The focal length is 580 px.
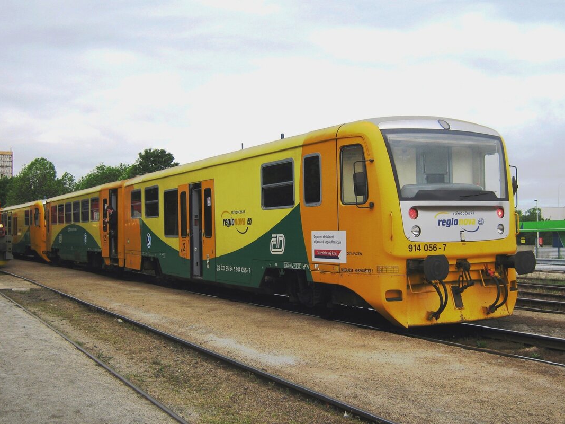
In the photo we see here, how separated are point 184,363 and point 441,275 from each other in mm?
3502

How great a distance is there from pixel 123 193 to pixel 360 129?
1103 cm

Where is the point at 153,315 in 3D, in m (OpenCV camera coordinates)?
(-2.38, 1.91, 10.72)

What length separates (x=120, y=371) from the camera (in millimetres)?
6930

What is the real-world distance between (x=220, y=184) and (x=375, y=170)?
15.9 feet

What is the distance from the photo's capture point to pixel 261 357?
725 cm

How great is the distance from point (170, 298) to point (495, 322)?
706 cm

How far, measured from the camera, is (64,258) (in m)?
23.6

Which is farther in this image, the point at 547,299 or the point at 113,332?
the point at 547,299

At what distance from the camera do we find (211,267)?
1252 centimetres

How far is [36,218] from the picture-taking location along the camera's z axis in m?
28.4

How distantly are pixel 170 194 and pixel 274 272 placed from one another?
4846 mm

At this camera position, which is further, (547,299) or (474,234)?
(547,299)

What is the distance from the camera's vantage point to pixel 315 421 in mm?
5024

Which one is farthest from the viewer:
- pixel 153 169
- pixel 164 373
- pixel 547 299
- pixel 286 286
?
pixel 153 169

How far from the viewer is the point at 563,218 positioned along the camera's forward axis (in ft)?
223

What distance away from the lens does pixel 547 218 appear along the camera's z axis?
7104cm

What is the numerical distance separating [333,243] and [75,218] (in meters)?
15.9

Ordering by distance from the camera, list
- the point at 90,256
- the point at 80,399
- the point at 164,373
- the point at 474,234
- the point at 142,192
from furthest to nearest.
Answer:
1. the point at 90,256
2. the point at 142,192
3. the point at 474,234
4. the point at 164,373
5. the point at 80,399

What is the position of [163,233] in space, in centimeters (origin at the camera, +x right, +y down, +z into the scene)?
(-299, 54, 1463)

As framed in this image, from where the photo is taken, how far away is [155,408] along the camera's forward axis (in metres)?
5.42

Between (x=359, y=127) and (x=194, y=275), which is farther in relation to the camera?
(x=194, y=275)

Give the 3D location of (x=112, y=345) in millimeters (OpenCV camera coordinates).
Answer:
(-2443, 1922, 8379)
